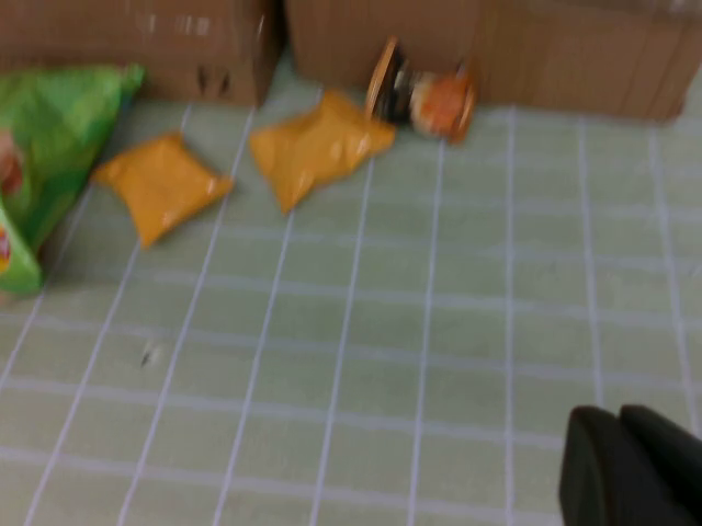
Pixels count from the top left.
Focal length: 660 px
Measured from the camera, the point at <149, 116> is 498 mm away.
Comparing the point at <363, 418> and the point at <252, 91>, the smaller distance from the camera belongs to the point at <363, 418>.
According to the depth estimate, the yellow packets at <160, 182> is 429 mm from the camera.
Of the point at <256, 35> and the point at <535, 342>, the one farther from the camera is the point at <256, 35>.
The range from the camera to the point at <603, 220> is 435 mm.
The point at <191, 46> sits 457 mm from the camera.
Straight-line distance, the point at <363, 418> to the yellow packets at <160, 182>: 200 mm.
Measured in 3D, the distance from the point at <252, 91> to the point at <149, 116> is 81 mm.
